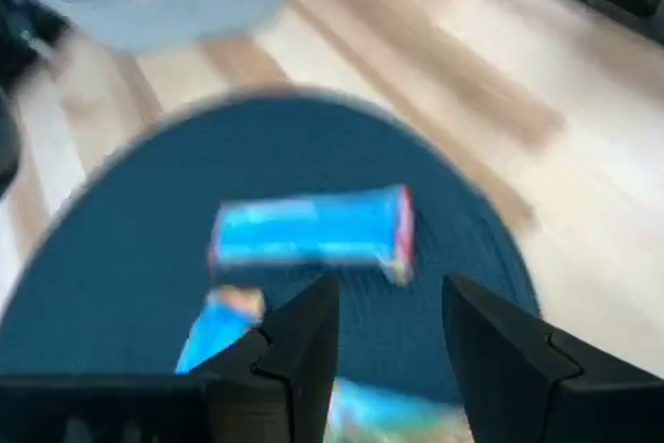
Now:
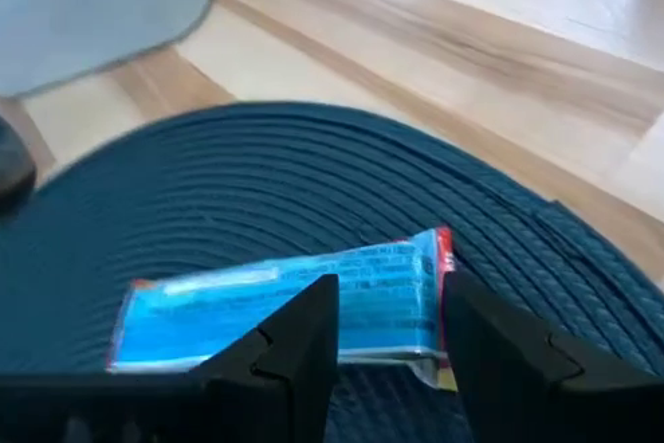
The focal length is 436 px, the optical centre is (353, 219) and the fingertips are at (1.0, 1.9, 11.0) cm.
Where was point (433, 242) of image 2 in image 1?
[398, 193]
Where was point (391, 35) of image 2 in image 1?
[399, 50]
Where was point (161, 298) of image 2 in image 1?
[246, 217]
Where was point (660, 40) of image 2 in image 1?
[563, 90]
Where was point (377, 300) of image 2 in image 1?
[364, 228]
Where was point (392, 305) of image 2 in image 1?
[372, 230]
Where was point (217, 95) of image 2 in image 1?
[281, 77]
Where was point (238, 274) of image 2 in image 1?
[290, 204]
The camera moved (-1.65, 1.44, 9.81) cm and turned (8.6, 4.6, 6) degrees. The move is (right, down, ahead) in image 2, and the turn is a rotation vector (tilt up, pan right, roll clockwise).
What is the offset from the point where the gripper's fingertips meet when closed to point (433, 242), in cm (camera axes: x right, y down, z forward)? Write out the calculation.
Same point in image 1: (398, 193)
Lens distortion: small
Without the rotation = (398, 193) rotated by (-8.6, -4.6, -6) degrees = (363, 256)
Shift in x = 363 - 433 = -70 px
Pixels from centre = 363 - 353 = 10 px
Depth = (focal length × move right - pixels from centre × move ahead) / shift = (436 × (-1.65) - 10 × 9.81) / (-70) = (-719.4 - 98.1) / (-70) = -817.5 / (-70) = 11.7 cm
Right of the camera = (x - centre x) × depth / focal length = (433 - 353) × 11.7 / 436 = 2.1 cm
Down from the camera = (y - centre y) × depth / focal length = (242 - 219) × 11.7 / 436 = 0.6 cm
Offset = (right, down, depth) - fingertips = (2.1, 0.6, 11.7) - (1.0, 1.9, 11.0) = (1.1, -1.3, 0.7) cm
Between the fingers? maybe
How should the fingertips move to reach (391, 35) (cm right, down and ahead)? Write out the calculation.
Same point in image 1: (399, 50)
Lens distortion: small
Without the rotation = (399, 50) rotated by (-8.6, -4.6, -6) degrees = (349, 120)
Shift in y = 120 - 35 = 85 px
Pixels from centre = 120 - 219 = -99 px
Depth = (focal length × move down - pixels from centre × move ahead) / shift = (436 × 1.44 - (-99) × 9.81) / 85 = (627.84 - (-971.19)) / 85 = 1599.03 / 85 = 18.8 cm
Right of the camera = (x - centre x) × depth / focal length = (391 - 353) × 18.8 / 436 = 1.6 cm
Down from the camera = (y - centre y) × depth / focal length = (35 - 219) × 18.8 / 436 = -7.9 cm
Offset = (right, down, depth) - fingertips = (1.6, -7.9, 18.8) - (1.0, 1.9, 11.0) = (0.6, -9.8, 7.8) cm
Between the fingers? no
